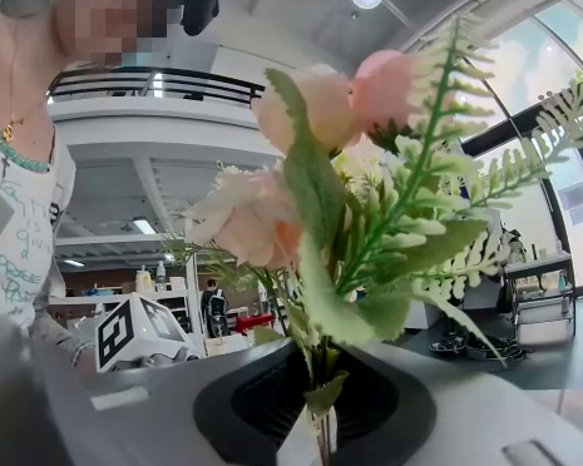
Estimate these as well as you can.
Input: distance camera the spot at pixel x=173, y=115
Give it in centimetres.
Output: It's about 154.2 centimetres away.
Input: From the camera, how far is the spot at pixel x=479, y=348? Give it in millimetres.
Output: Around 1038 millimetres.
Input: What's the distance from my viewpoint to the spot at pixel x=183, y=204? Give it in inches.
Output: Close to 125.6 inches.
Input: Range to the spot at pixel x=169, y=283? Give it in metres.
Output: About 1.378 metres.
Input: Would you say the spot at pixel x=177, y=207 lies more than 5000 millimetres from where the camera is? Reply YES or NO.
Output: NO
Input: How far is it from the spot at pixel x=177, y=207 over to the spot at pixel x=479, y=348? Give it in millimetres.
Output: The distance is about 4578 millimetres.
